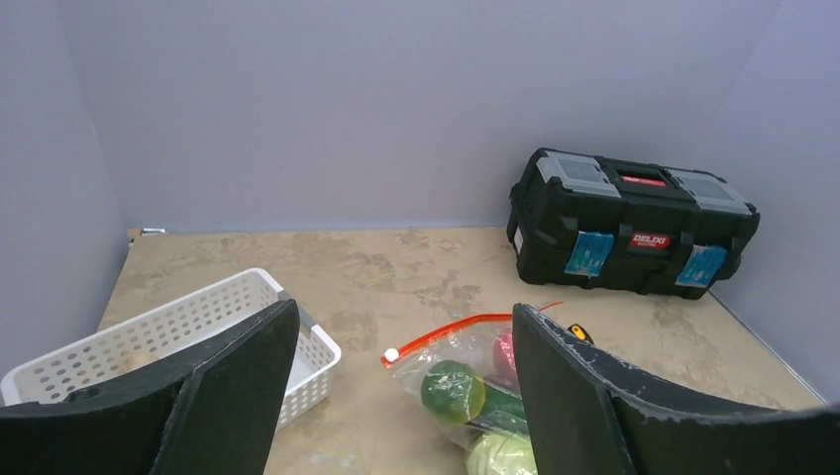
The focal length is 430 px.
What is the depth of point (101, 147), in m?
0.679
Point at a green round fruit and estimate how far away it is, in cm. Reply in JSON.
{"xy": [453, 391], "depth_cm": 47.7}
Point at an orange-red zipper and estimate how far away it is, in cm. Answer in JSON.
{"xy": [412, 346], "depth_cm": 50.8}
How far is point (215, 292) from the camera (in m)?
0.591
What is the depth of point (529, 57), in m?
0.761
